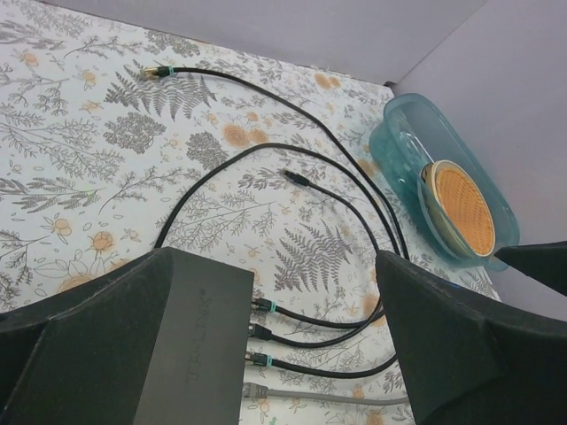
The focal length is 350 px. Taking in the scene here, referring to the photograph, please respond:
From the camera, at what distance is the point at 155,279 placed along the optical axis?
130 mm

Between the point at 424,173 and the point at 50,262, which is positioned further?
the point at 424,173

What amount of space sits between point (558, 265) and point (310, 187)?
30.6cm

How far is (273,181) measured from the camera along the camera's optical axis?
0.493m

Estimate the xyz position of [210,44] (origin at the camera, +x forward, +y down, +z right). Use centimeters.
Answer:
(55.5, -27.5, -10.6)

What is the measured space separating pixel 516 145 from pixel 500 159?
0.039 metres

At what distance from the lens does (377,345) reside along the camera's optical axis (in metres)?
0.464

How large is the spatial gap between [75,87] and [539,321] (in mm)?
458

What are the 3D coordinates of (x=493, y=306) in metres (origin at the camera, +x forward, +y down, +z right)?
(0.086, 0.023, 0.055)

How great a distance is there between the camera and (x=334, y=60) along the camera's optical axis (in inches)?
28.61

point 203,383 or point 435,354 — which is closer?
point 435,354

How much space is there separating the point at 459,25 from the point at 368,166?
1.397 feet

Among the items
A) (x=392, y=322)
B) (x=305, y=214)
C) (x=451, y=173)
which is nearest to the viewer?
(x=392, y=322)

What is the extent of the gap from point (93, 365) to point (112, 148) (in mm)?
344

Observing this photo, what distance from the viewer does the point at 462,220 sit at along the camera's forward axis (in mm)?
669

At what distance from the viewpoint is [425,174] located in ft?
2.099

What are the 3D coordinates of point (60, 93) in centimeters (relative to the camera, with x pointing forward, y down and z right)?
(37.8, -13.5, -23.7)

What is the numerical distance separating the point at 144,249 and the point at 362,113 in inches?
21.34

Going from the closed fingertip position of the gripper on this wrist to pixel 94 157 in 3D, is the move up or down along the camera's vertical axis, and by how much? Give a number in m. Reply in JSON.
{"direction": "up", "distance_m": 0.080}

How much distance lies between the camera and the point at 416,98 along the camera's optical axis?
0.704 meters

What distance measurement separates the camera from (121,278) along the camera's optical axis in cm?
10.5

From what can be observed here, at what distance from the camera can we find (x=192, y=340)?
0.314 metres

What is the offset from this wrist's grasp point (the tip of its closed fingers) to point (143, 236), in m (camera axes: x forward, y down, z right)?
(0.208, 0.004, -0.135)

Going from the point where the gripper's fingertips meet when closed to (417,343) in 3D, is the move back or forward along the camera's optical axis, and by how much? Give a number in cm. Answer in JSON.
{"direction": "back", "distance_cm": 4.3}

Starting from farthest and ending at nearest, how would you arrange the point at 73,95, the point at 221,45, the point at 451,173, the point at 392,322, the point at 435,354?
the point at 451,173 → the point at 221,45 → the point at 73,95 → the point at 392,322 → the point at 435,354

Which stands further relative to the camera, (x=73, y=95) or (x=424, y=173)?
(x=424, y=173)

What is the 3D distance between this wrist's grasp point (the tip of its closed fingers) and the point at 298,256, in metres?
0.312
